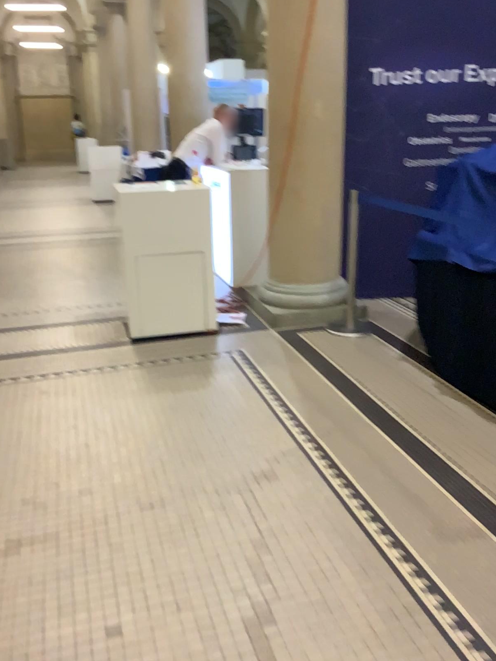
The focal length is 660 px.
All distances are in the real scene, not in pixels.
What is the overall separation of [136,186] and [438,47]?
2394 mm

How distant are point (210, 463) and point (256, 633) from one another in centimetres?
99

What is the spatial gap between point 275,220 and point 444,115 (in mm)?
1487

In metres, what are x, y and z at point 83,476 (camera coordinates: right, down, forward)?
(-0.68, 0.60, 2.76)

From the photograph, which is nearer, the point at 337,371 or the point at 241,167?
the point at 337,371

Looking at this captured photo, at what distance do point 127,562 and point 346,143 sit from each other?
3584 millimetres

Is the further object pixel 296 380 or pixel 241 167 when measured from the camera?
pixel 241 167

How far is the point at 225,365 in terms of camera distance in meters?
3.97

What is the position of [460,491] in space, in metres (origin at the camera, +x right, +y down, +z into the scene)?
(0.84, 0.63, 2.63)

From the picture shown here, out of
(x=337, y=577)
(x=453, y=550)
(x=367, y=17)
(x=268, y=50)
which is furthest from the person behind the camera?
(x=367, y=17)

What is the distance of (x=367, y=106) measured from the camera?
4.82m

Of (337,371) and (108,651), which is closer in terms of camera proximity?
(108,651)

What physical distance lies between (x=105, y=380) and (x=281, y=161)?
1.94 m

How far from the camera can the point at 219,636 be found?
191 centimetres

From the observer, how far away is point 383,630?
1.92 metres

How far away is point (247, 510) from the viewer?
8.24ft

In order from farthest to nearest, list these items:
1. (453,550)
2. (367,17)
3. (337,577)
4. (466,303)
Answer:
1. (367,17)
2. (466,303)
3. (453,550)
4. (337,577)

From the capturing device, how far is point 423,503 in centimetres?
251

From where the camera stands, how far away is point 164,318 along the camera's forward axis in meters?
4.43

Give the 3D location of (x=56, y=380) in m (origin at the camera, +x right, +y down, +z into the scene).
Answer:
(-1.10, 0.29, 3.79)

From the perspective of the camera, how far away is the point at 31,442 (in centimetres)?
305

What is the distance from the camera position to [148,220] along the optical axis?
4.23m

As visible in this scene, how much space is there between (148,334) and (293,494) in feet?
6.83
